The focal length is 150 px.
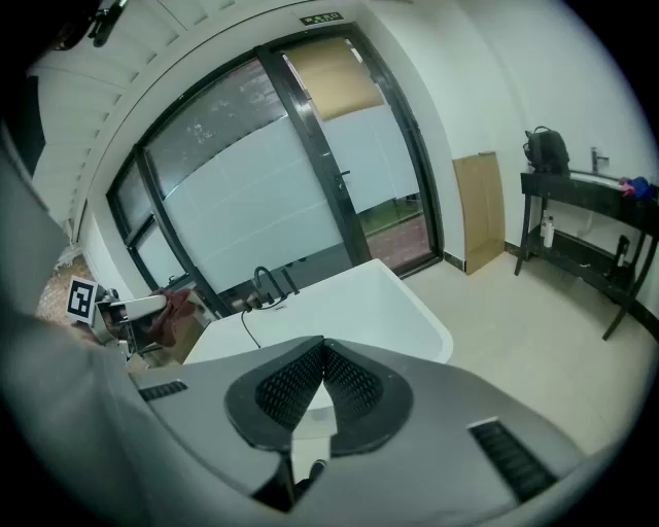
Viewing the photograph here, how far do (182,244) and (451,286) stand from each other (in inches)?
102.95

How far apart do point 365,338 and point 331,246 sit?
31.63 inches

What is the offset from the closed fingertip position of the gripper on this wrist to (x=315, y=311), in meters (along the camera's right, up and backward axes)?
(-0.071, -0.253, -0.880)

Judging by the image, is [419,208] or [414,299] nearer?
[414,299]

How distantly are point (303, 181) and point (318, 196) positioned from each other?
6.67 inches

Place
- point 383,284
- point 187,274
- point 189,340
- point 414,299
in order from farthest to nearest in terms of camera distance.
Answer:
point 187,274, point 189,340, point 383,284, point 414,299

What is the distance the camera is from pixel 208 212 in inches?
45.94

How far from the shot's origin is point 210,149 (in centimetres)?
95.2

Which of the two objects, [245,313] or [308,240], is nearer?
[245,313]

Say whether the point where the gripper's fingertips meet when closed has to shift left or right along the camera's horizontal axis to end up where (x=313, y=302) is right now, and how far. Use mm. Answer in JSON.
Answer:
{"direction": "left", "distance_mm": 82}

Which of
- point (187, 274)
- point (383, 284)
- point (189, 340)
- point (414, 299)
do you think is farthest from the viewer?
point (187, 274)

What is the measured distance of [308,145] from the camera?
3.271 ft

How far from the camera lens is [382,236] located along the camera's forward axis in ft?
4.539

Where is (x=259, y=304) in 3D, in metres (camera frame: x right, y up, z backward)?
(-0.461, -0.271, -0.996)

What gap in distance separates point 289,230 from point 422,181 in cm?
125.4

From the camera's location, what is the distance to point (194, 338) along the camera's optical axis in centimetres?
106.7

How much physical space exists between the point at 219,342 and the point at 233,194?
119.1 centimetres

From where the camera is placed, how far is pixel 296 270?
56.94 inches

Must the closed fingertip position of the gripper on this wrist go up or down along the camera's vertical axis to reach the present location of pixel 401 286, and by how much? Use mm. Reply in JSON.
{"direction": "down", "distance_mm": 51}

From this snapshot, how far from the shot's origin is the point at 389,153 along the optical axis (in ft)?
3.492

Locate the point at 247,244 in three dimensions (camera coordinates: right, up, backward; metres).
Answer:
(-0.725, 0.182, -1.314)

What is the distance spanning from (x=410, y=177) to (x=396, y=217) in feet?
1.232

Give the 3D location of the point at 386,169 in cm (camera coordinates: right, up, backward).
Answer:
(48.6, 78.5, -111.7)

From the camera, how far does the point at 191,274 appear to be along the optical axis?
1303mm

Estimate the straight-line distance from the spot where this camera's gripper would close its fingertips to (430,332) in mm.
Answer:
538

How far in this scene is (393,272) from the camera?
1.492 meters

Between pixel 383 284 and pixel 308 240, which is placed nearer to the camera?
pixel 383 284
